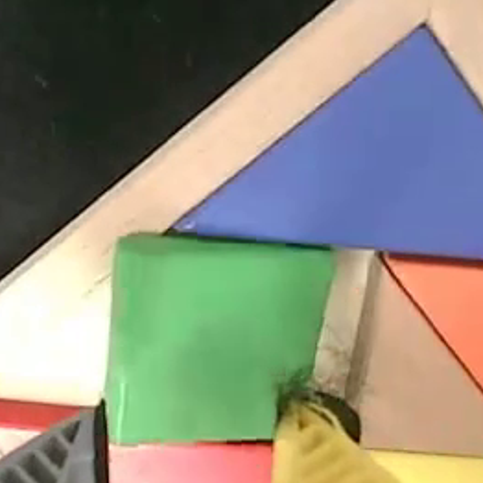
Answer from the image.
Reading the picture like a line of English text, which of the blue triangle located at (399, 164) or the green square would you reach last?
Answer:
the blue triangle
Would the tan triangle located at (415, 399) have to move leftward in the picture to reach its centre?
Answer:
yes
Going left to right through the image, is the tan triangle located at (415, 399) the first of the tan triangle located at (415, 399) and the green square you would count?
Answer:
no
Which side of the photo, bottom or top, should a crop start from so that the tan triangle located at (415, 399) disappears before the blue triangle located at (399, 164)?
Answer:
bottom
